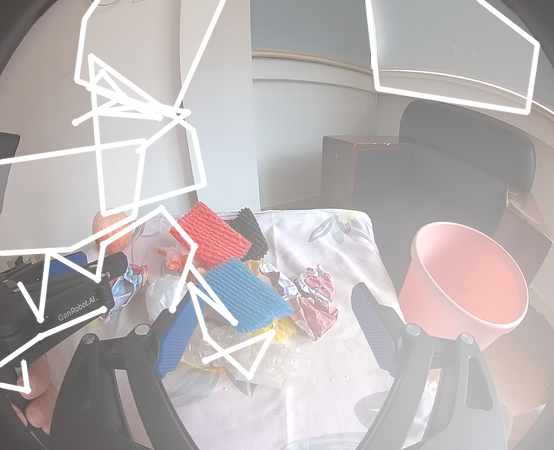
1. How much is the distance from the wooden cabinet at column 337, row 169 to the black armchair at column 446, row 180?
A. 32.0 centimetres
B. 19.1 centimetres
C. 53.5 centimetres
C. 53.5 centimetres
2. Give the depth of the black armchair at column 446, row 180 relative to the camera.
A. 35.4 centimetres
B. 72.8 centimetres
B. 72.8 centimetres
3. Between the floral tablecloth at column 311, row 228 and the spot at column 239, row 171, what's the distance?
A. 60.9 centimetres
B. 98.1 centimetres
A. 60.9 centimetres
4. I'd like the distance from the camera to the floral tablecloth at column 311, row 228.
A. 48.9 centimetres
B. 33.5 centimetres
B. 33.5 centimetres
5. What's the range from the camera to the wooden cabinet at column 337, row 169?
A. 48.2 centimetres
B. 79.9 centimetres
B. 79.9 centimetres
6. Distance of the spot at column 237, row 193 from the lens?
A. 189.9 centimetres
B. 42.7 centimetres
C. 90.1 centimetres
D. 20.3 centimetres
C. 90.1 centimetres
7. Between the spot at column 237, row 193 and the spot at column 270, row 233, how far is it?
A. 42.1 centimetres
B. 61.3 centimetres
B. 61.3 centimetres
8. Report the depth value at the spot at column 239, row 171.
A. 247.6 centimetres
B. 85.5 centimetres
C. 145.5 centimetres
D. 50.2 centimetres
B. 85.5 centimetres
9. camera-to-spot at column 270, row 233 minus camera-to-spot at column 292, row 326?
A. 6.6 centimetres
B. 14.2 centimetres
B. 14.2 centimetres
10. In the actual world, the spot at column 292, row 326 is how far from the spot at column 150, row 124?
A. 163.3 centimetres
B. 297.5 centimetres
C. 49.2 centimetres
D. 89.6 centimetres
D. 89.6 centimetres
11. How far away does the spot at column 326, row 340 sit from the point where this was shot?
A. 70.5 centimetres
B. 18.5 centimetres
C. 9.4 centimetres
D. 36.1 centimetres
B. 18.5 centimetres
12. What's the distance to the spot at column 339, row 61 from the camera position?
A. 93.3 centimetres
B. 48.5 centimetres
A. 93.3 centimetres
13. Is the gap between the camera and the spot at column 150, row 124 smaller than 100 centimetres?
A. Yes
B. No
A. Yes
